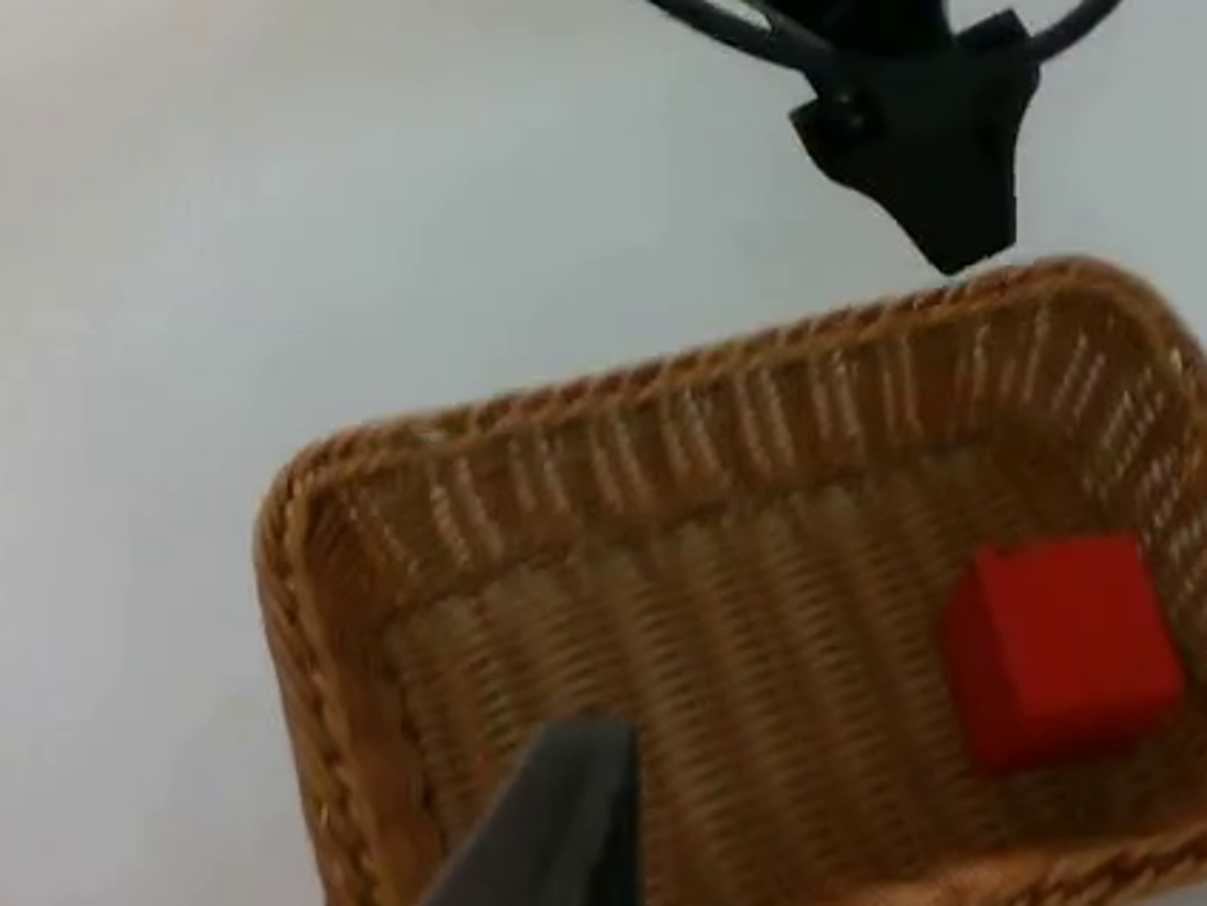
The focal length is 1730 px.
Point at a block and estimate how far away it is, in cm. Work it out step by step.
Location: (1060, 653)
Edge pixels: (946, 671), (1166, 625)
Apparent span = sqrt((1166 - 946)^2 + (671 - 625)^2) = 225 px
Physical span: about 6.6 cm
Distance from the camera = focal length * physical span / apparent span = 1730 * 6.6 / 225 = 50.7 cm
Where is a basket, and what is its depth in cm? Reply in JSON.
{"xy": [710, 545], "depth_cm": 54.9}
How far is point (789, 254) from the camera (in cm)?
63.4
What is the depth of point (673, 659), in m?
0.53
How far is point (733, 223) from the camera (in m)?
0.64
